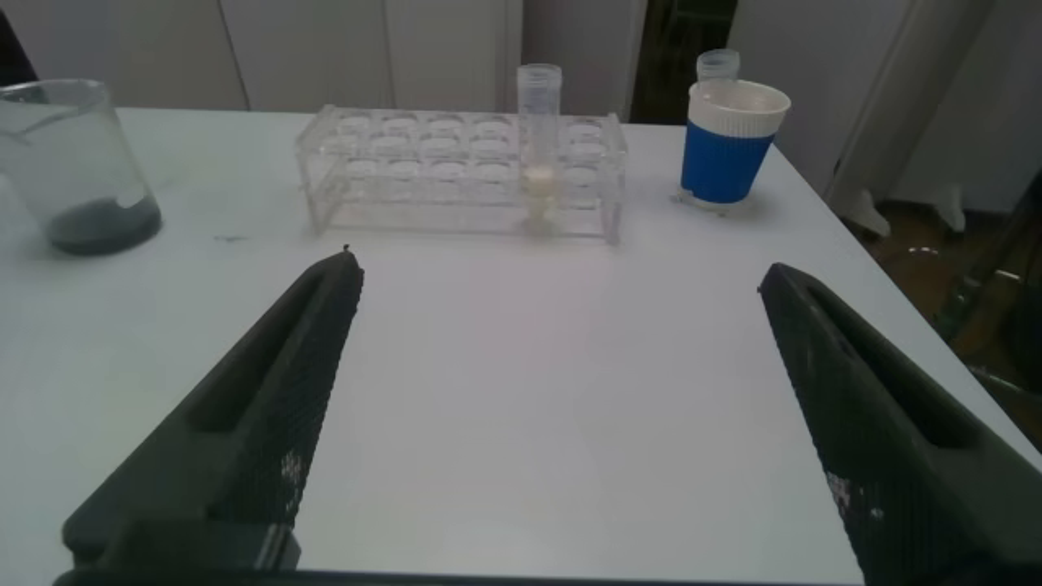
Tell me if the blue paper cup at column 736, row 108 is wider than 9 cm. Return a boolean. False
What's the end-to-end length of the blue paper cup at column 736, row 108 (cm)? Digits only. 10.0
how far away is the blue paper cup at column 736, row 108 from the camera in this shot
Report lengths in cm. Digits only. 43.0
